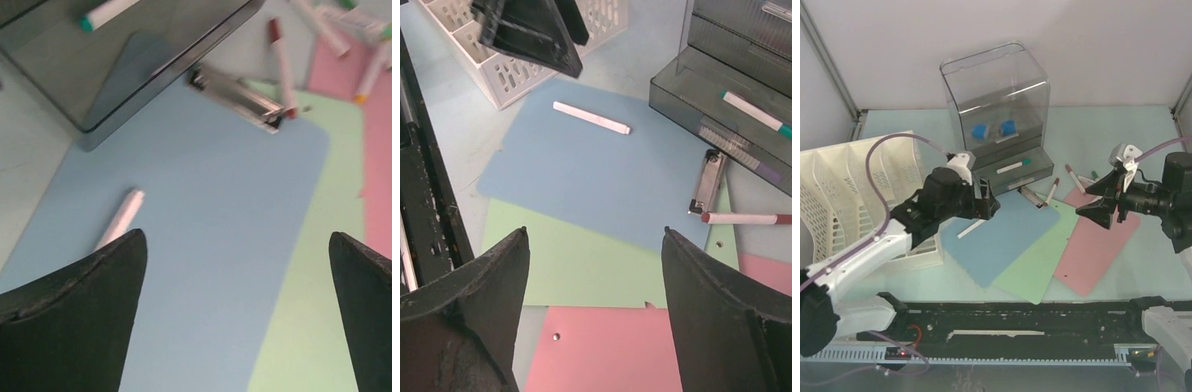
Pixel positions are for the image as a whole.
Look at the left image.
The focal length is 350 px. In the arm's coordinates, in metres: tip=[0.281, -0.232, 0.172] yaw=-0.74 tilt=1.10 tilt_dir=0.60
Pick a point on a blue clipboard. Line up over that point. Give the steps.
Blue clipboard: pixel (218, 212)
Spot straight below the gripper: (160, 248)
Error right in the picture: about 0.051 m
Error up in the picture: about 0.033 m
Picture right, in the arm's axes = (cos(yaw), sin(yaw)) = (cos(-0.74), sin(-0.74)) = (0.738, -0.674)
Picture up, in the arm's axes = (-sin(yaw), cos(yaw)) = (0.674, 0.738)
Move = error right * picture right + error up * picture up = 0.051 * (0.738, -0.674) + 0.033 * (0.674, 0.738) = (0.060, -0.010) m
Goal = tip + move = (0.281, -0.232) + (0.060, -0.010) = (0.341, -0.242) m
Distance to move = sqrt(0.060^2 + (-0.010)^2) = 0.061 m
Lined up before moving (within 0.02 m)? 0.061 >= 0.02, so no
